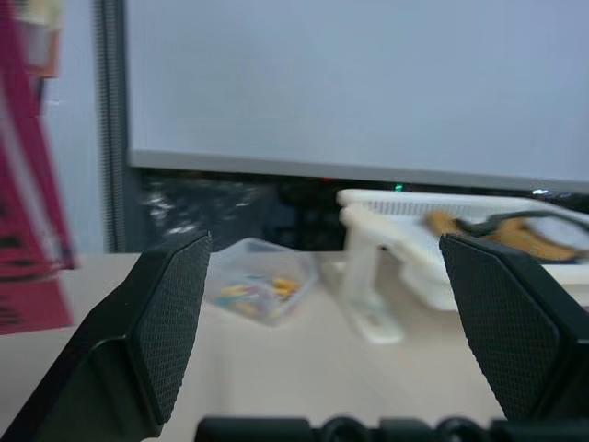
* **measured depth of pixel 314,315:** 0.402m.
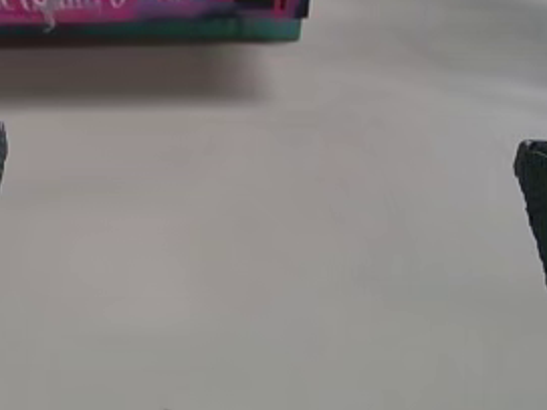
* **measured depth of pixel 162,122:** 0.285m.
